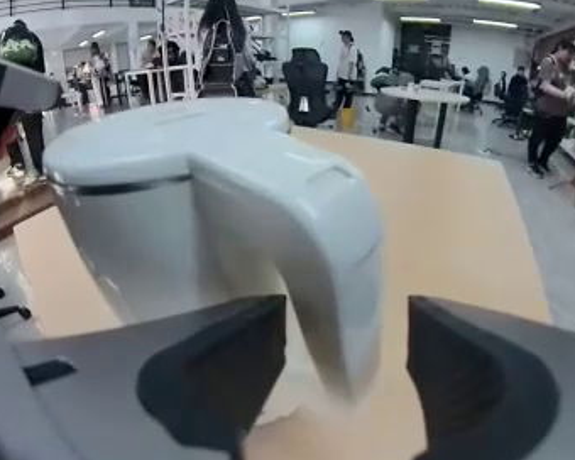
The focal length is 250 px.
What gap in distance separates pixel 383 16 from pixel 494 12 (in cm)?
254.3

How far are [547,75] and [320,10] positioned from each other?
4.89 metres

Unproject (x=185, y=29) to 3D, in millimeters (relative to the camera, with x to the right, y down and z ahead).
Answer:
(-1312, -2198, 2369)

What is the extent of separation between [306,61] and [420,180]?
7.278 ft

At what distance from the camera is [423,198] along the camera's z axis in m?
0.55

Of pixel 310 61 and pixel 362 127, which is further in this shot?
pixel 362 127

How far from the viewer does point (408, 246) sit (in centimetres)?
42.6

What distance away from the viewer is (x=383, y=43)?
4.11 meters

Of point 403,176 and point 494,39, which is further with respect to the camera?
point 494,39

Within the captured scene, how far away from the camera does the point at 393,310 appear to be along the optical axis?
0.33m

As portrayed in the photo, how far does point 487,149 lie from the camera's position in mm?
2702

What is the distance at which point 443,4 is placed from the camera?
10.779 feet

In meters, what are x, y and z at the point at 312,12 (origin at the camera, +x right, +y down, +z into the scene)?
(0.330, -4.809, 4.417)

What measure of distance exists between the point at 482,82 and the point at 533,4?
194.0 centimetres

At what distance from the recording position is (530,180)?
1955 mm

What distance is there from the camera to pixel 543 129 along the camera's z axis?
5.888ft
